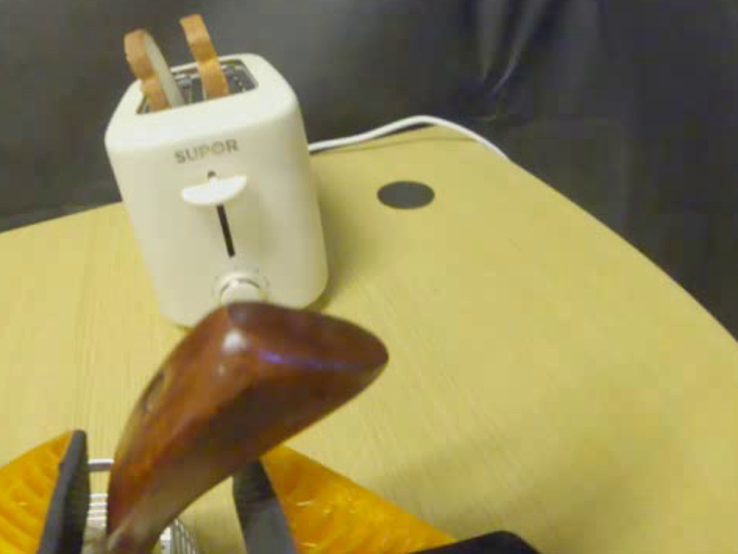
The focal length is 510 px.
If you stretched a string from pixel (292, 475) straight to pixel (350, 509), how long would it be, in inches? Just about 0.9 in.
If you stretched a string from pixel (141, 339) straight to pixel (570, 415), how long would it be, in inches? Just about 11.9 in.
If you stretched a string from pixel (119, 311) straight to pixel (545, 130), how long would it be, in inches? Just about 25.4 in.
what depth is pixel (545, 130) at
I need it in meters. It's 0.703 m away.
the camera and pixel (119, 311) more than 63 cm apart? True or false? false
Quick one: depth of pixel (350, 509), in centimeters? 11.1 cm.
